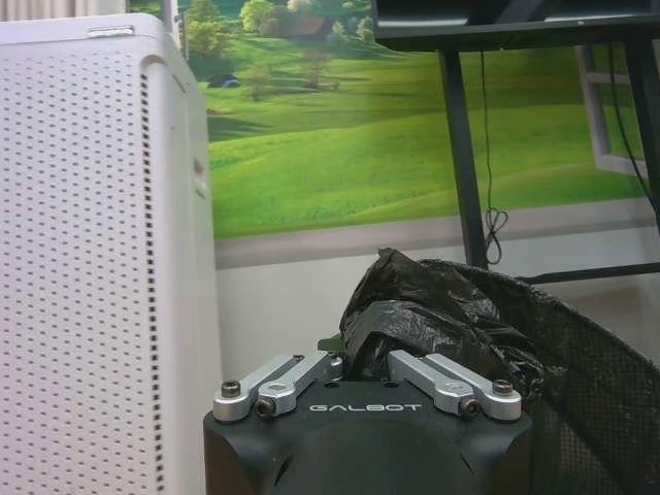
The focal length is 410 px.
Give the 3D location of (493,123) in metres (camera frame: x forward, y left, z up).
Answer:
(1.163, -0.470, 0.379)

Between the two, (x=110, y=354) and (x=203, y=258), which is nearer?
(x=110, y=354)

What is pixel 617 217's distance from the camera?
113.5 centimetres

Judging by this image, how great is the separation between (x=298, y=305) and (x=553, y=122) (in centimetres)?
89.8

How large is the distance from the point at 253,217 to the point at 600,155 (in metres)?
1.005

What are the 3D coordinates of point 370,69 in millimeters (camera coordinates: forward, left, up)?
(1180, -119, 540)

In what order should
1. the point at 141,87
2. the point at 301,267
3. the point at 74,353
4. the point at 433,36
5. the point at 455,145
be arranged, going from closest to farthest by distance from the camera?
the point at 74,353, the point at 141,87, the point at 433,36, the point at 455,145, the point at 301,267

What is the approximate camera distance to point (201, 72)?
1.179m

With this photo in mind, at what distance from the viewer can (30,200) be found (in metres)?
0.605

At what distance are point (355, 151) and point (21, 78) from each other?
0.762m

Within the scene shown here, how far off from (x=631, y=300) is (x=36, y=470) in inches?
53.61

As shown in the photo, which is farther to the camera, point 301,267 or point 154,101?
point 301,267

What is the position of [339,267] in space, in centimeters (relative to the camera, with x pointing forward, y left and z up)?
(111.9, -2.7, -3.5)

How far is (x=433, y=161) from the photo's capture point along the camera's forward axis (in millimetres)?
1151

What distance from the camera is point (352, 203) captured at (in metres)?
1.138

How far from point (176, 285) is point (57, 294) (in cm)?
16.5

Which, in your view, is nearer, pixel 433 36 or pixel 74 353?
pixel 74 353

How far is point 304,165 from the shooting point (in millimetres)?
1150

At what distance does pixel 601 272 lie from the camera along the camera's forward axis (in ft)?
2.696

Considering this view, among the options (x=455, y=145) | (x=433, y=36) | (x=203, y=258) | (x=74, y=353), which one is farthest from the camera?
(x=455, y=145)

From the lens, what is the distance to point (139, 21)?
25.11 inches

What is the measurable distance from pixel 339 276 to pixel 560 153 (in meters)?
0.724

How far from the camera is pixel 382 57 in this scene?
1.184 m
